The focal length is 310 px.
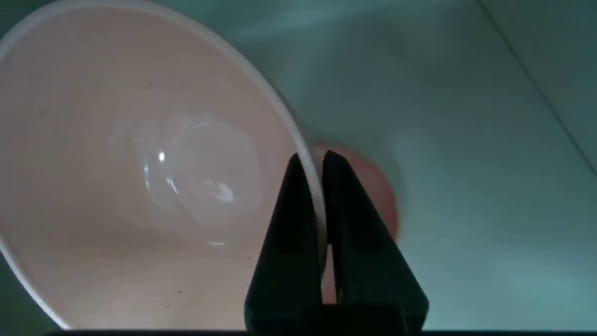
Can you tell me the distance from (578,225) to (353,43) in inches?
12.41

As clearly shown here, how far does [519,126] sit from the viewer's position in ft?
0.858

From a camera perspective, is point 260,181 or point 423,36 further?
point 423,36

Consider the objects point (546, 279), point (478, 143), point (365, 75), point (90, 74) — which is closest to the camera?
point (90, 74)

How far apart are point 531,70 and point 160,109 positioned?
33.9cm

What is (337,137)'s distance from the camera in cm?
33.3

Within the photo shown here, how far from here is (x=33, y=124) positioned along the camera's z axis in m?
0.141

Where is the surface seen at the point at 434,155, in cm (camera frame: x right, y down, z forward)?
(12.5, -1.3, 27.3)

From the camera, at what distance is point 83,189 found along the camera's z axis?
163 mm

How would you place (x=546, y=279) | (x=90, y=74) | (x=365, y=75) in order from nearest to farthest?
(x=90, y=74), (x=546, y=279), (x=365, y=75)

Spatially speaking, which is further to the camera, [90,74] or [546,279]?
[546,279]

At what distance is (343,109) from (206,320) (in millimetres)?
263

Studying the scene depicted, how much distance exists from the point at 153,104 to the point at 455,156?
24.3 cm

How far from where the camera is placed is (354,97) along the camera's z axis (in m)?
0.353

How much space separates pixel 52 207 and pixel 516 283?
285mm

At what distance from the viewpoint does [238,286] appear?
16.5 centimetres

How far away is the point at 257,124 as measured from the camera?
0.485ft

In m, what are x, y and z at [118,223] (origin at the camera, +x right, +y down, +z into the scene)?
(-0.101, 0.031, 0.170)

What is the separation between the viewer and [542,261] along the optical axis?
0.202 m

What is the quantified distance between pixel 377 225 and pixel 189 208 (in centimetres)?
12.5

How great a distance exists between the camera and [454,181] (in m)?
0.252

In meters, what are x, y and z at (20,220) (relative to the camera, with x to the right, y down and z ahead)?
(-0.136, 0.025, 0.147)

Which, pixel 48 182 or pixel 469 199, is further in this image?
pixel 469 199
